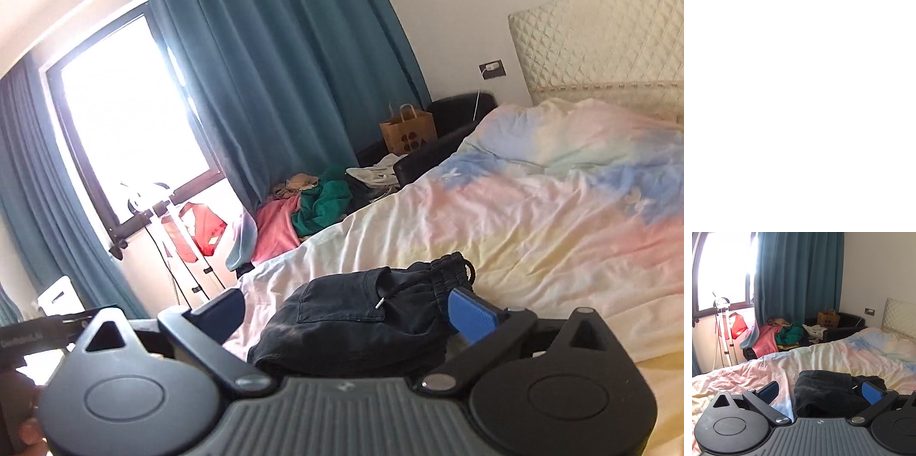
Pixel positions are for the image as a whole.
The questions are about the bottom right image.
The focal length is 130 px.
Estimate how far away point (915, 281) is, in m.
0.95
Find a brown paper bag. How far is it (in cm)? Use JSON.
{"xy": [828, 318], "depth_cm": 180.8}
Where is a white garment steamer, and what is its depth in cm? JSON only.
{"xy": [723, 327], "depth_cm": 93.5}
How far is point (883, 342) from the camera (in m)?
0.99
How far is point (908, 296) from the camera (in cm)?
108.5
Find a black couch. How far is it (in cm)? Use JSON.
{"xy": [845, 329], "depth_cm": 142.7}
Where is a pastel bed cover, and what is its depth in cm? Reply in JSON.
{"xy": [837, 355], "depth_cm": 86.3}
